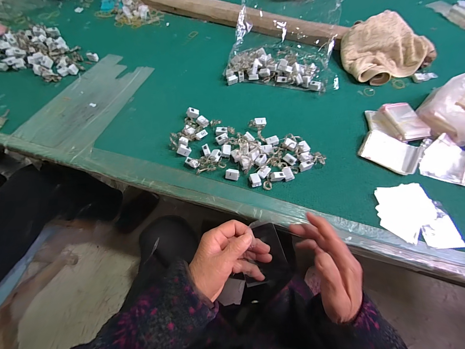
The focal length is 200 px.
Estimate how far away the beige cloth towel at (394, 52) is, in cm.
57.4
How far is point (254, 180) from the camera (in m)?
0.40
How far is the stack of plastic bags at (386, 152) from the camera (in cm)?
44.0
